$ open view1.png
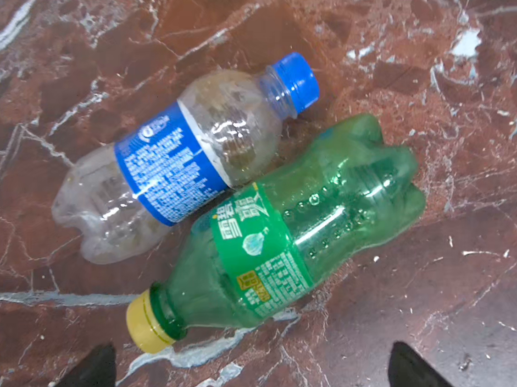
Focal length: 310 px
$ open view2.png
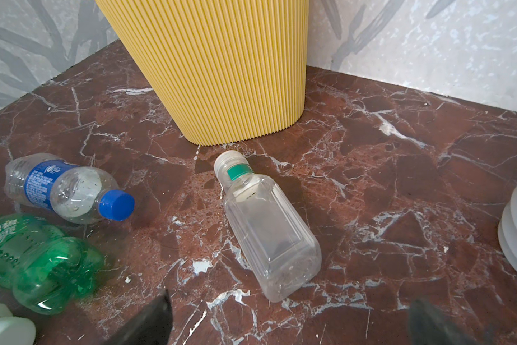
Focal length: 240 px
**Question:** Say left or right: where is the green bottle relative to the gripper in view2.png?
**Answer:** left

